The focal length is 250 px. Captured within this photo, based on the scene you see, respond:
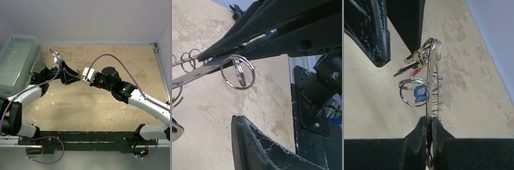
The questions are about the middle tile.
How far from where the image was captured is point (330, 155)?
0.53 metres

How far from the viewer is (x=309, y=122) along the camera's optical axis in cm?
56.1

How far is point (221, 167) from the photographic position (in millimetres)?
390

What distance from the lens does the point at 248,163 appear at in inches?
3.92

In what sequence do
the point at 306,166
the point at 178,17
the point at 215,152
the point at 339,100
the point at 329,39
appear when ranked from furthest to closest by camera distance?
the point at 339,100, the point at 178,17, the point at 215,152, the point at 329,39, the point at 306,166

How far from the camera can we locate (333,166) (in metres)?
0.52

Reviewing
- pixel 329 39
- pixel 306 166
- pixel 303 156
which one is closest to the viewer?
pixel 306 166

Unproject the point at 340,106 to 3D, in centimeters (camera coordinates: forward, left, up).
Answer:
(63.0, -19.1, -5.1)

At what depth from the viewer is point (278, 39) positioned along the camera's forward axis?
0.17 m

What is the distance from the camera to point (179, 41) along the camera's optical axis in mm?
523

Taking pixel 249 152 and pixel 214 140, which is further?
pixel 214 140

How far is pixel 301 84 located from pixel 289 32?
1.547 ft

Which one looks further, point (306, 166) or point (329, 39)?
point (329, 39)

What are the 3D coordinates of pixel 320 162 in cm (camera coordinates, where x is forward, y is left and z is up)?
(50.9, -11.7, -14.7)

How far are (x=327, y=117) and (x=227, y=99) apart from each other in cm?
24.7

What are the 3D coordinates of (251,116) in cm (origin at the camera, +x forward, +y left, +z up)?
(49.7, 1.2, -6.2)

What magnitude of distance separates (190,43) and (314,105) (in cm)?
31.0

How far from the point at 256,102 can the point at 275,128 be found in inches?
2.58

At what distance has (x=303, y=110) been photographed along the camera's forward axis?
0.58 m

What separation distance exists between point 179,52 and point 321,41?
394mm

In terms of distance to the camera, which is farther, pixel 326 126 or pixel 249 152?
pixel 326 126

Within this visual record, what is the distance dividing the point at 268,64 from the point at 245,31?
18.29 inches

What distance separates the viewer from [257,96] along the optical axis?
1.780 ft
